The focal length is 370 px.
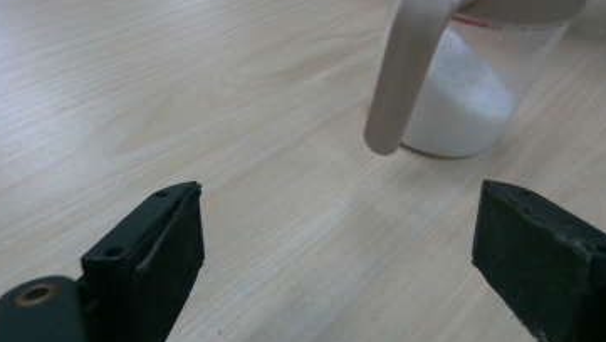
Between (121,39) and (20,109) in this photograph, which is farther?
(121,39)

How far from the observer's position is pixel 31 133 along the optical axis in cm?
19.0

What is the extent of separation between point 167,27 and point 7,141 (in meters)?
0.13

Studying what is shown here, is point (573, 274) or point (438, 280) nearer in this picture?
point (573, 274)

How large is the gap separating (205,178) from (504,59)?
0.14 metres

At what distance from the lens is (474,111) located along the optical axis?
17.1 centimetres

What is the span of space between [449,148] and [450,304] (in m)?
0.08

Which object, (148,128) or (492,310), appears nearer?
(492,310)

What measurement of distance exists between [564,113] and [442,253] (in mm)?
148

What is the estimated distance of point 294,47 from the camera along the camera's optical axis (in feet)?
0.86

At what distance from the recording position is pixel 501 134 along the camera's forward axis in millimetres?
198

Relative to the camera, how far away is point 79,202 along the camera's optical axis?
0.538ft

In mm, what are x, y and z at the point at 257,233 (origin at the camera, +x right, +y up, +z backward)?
(-20, -27, -158)

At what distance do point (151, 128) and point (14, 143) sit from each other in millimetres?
65

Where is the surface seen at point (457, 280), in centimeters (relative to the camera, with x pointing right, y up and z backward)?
(6.4, -4.5, -14.8)

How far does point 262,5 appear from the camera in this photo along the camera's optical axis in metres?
0.30

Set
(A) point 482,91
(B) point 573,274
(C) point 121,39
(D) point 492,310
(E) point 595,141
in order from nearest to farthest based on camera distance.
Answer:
(B) point 573,274, (D) point 492,310, (A) point 482,91, (E) point 595,141, (C) point 121,39

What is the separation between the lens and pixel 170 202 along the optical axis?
82 millimetres

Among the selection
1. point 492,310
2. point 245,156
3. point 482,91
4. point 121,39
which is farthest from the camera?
point 121,39

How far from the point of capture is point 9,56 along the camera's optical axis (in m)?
0.23

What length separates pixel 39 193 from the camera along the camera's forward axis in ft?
0.54

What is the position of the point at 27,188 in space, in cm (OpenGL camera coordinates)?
(-12.5, -0.8, -16.7)
